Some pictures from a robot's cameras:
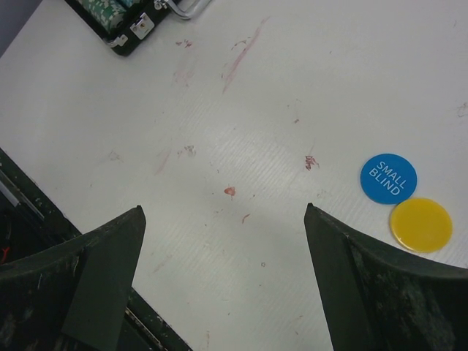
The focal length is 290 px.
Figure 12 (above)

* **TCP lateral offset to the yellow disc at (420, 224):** 18 cm right.
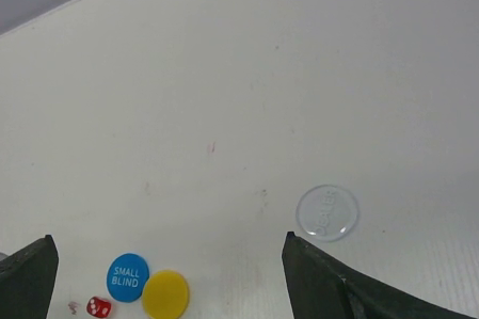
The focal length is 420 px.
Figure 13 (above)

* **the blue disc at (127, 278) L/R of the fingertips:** Left.
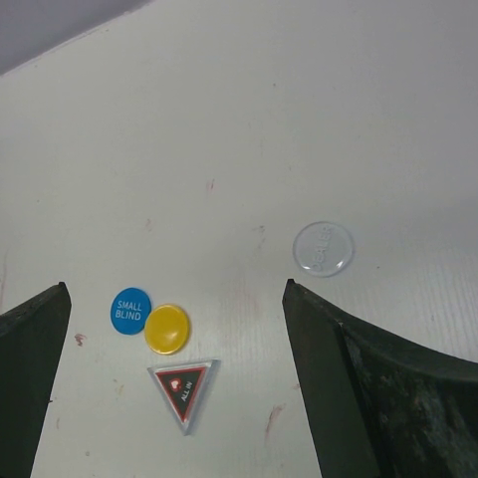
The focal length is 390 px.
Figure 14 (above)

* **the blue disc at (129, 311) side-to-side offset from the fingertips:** 6 cm left.
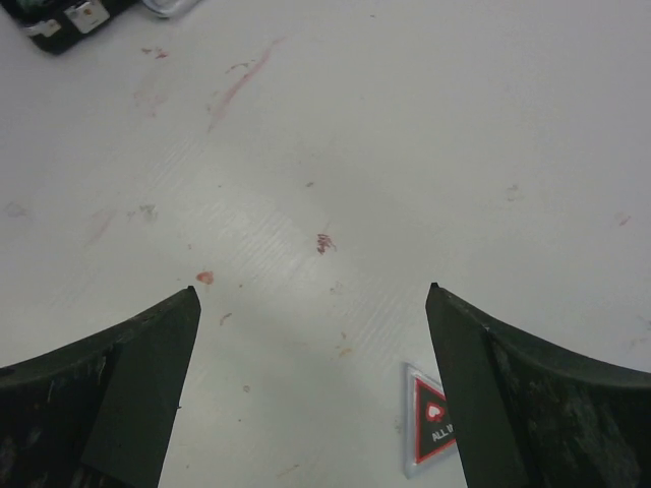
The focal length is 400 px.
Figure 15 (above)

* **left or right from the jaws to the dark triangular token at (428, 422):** Right.
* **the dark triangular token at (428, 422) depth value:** 26 cm.
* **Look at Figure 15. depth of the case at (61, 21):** 33 cm.
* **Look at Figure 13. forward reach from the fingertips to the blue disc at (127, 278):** 13 cm.
